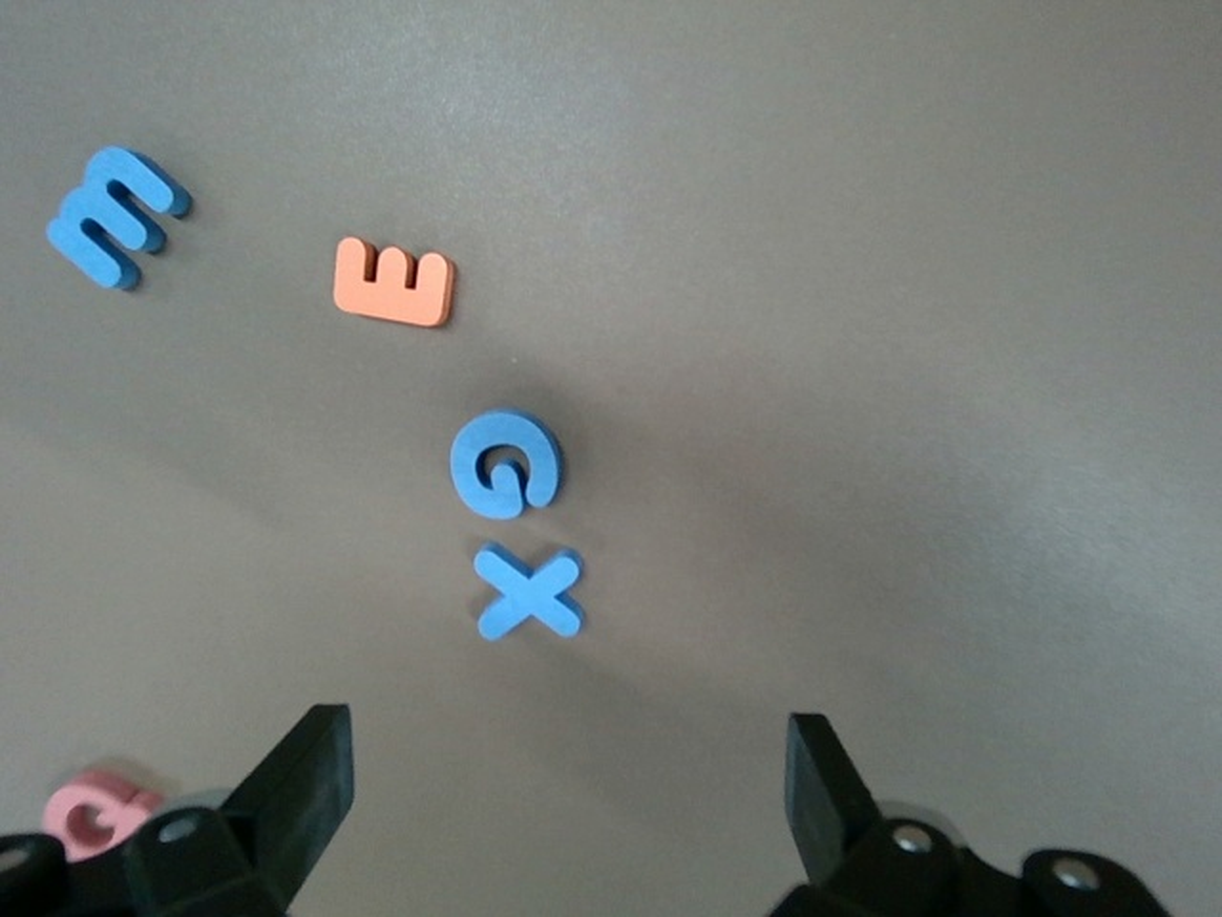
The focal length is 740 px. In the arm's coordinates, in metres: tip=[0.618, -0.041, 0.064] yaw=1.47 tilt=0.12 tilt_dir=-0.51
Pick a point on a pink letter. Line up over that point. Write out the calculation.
Pink letter: at (100, 812)
Where the gripper would land: (594, 620)
Offset right in the picture ~ -0.177 m
Offset up in the picture ~ -0.074 m
Picture right, in the arm's axes = (cos(yaw), sin(yaw)) = (cos(1.47), sin(1.47)) = (0.101, 0.995)
Picture up, in the arm's axes = (-sin(yaw), cos(yaw)) = (-0.995, 0.101)
Move = offset right * picture right + offset up * picture up = -0.177 * (0.101, 0.995) + (-0.074) * (-0.995, 0.101) = (0.056, -0.184) m
Goal = tip + move = (0.618, -0.041) + (0.056, -0.184) = (0.674, -0.225) m
Distance to move = sqrt(0.056**2 + (-0.184)**2) = 0.192 m
Lined up already (within 0.02 m)? 0.192 >= 0.02, so no
